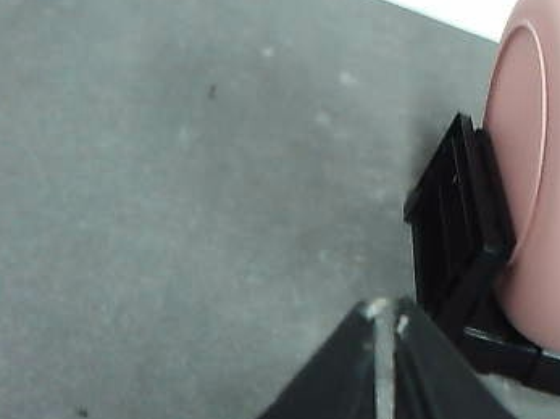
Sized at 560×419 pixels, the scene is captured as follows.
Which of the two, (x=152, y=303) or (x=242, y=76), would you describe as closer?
(x=152, y=303)

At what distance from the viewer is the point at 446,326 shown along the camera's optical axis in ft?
1.162

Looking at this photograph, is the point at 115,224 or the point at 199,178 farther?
the point at 199,178

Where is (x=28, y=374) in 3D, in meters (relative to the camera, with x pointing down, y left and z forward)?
(0.062, 0.093, 0.301)

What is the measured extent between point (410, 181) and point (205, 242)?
16.5 centimetres

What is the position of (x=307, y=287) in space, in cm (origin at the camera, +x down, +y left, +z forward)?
(4.0, -1.4, 38.0)

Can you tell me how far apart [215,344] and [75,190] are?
0.110 meters

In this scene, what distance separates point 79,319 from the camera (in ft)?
1.069

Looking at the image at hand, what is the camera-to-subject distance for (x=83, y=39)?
1.593 ft

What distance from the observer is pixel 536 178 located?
0.298 meters

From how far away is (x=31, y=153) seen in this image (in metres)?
0.392

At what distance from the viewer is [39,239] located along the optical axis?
35.2 cm

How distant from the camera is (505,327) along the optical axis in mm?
363

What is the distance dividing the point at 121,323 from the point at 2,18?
0.243m

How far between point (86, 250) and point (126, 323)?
45 millimetres

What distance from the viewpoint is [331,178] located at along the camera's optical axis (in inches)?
18.03

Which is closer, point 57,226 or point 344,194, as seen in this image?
point 57,226

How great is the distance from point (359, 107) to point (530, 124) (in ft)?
0.763

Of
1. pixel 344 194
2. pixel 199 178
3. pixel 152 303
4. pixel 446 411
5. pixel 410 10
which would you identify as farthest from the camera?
pixel 410 10

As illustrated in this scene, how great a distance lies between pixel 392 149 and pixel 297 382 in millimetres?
425

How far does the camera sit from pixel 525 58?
332 millimetres

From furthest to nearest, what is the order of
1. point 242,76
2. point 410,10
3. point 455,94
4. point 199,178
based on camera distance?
1. point 410,10
2. point 455,94
3. point 242,76
4. point 199,178

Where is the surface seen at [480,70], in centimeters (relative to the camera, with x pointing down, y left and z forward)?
(-13.1, -18.7, 66.3)
